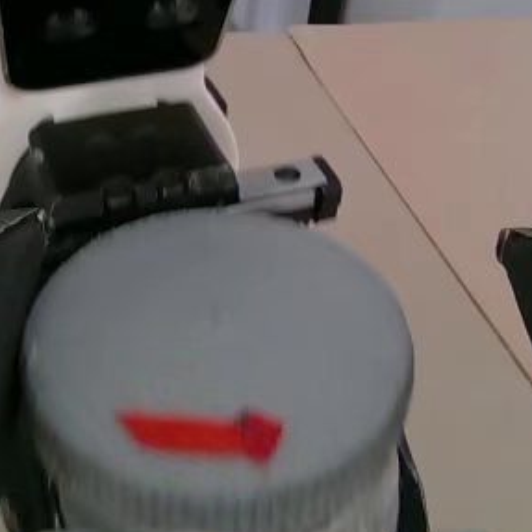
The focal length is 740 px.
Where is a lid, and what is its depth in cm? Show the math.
Position in the image: (219, 377)
Edges: (27, 362), (409, 386)
Size in pixels = sqrt((409 - 27)^2 + (386 - 362)^2) = 383 px
True size: about 4.5 cm
Distance = focal length * true size / size in pixels = 740 * 4.5 / 383 = 8.7 cm
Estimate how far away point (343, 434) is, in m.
0.079
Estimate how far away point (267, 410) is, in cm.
8.0
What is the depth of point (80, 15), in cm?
11.7
